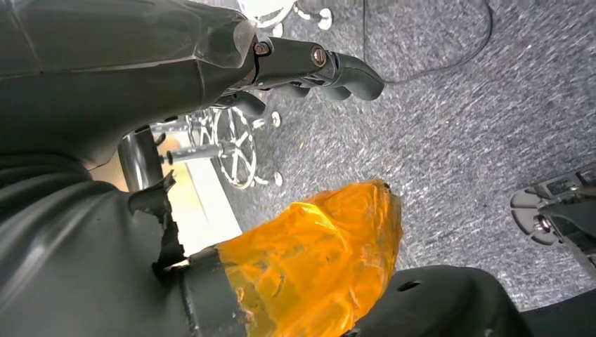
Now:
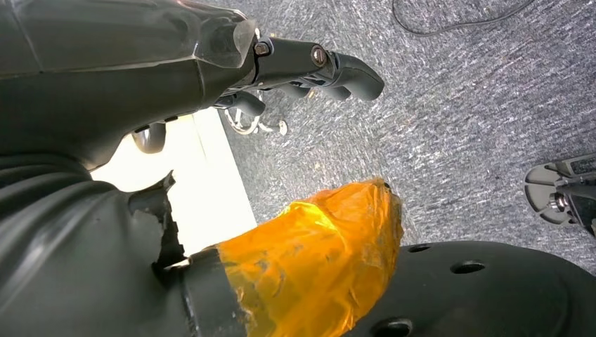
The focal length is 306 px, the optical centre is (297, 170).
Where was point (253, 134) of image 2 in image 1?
[250, 188]
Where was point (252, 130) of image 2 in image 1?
[249, 184]
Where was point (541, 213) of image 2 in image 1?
[532, 236]
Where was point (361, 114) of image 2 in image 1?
[350, 159]
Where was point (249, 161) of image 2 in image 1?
[248, 214]
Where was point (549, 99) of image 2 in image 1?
[515, 129]
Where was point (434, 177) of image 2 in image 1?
[427, 211]
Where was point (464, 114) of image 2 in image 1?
[444, 149]
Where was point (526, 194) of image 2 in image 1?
[514, 219]
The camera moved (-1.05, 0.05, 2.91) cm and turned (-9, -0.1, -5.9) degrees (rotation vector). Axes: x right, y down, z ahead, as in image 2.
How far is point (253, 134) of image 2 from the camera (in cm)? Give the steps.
Same point in image 1: (250, 188)
Lens distortion: small
Corrected for the turn = (250, 188) rotated by (9, 0.1, 5.9) degrees = (251, 135)
Parallax in x = 251 - 253 = -2 px, too small to triangulate
Estimated depth ≈ 125.0 cm
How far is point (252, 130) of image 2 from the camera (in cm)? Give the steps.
Same point in image 1: (249, 184)
Lens distortion: small
Corrected for the turn = (249, 184) rotated by (9, 0.1, 5.9) degrees = (251, 131)
Parallax in x = 251 - 252 = -1 px, too small to triangulate
Estimated depth ≈ 123.9 cm
